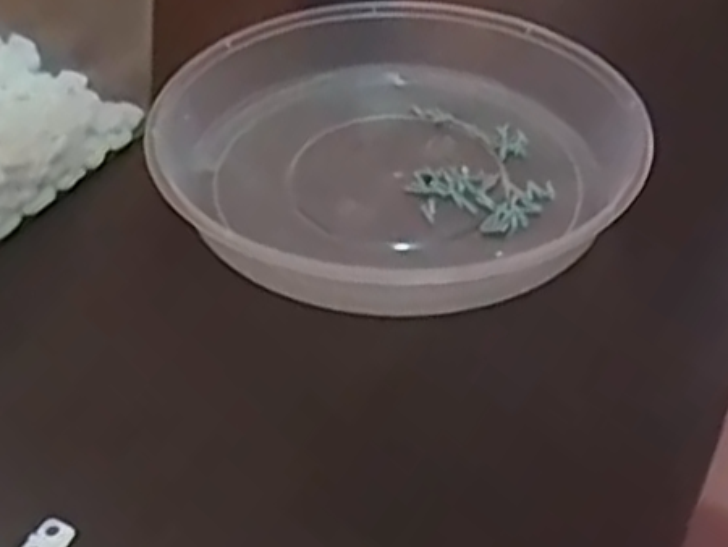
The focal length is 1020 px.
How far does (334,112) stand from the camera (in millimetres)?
566

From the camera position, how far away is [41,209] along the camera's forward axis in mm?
495

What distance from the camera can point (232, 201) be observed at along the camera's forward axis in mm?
505

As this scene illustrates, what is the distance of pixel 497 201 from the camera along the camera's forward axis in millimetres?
500

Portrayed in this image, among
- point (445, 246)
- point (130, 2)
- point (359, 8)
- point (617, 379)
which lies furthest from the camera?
point (359, 8)

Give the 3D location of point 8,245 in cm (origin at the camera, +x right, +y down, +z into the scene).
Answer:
(-16.7, -1.3, 48.3)

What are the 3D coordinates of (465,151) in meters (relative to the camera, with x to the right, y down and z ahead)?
(0.053, -0.064, 0.536)

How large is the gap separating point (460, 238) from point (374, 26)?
168mm

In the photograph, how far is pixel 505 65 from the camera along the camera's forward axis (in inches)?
22.58

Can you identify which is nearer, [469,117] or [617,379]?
[617,379]

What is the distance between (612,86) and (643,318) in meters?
0.16

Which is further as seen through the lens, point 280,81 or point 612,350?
point 280,81

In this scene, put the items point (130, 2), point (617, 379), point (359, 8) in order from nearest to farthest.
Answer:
point (617, 379), point (130, 2), point (359, 8)

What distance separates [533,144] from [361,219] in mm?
110

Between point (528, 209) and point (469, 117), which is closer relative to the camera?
point (528, 209)

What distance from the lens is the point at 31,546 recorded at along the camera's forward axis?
35.6 centimetres

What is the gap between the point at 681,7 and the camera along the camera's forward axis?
0.74 m

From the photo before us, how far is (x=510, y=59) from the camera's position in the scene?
1.870 feet

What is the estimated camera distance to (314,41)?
1.962 feet

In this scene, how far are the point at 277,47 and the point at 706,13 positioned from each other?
0.34 metres

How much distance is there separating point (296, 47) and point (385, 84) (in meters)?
0.06

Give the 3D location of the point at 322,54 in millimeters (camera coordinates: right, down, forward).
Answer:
(-24, -129, 600)
